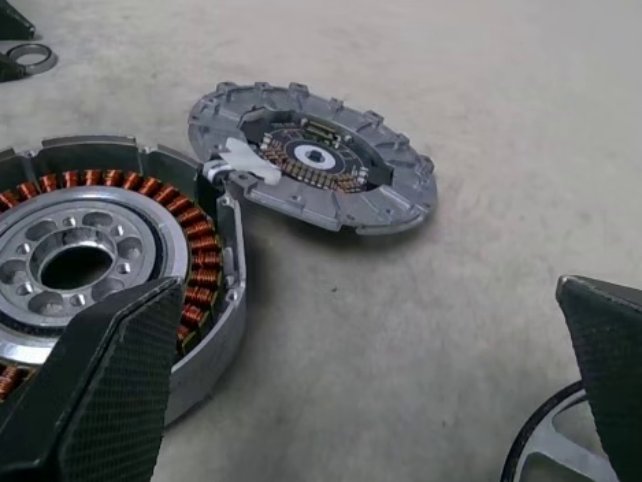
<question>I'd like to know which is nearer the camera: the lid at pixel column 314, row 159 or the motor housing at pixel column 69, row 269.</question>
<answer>the motor housing</answer>
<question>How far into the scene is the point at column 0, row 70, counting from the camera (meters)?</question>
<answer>0.206 m</answer>
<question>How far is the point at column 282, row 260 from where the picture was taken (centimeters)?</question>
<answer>17.1 cm</answer>
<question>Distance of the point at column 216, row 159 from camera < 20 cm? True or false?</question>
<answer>true</answer>
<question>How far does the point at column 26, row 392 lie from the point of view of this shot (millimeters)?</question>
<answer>60 mm</answer>
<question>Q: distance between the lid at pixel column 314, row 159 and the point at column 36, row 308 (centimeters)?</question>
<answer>9.8 cm</answer>
